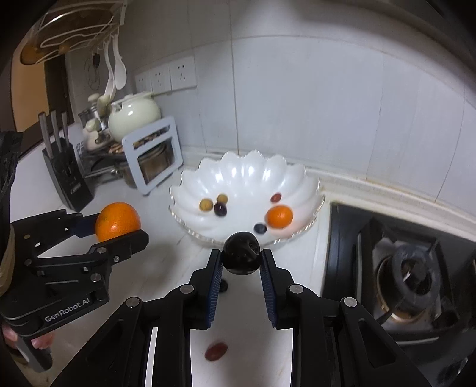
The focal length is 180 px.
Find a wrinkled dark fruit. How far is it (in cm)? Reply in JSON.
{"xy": [240, 254], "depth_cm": 10.6}
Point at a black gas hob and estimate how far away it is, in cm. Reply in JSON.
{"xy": [371, 261], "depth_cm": 20.4}
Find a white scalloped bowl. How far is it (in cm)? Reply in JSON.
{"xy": [252, 178], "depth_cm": 43.1}
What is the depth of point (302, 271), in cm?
26.2
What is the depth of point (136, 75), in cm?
42.4
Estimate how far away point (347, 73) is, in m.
0.25
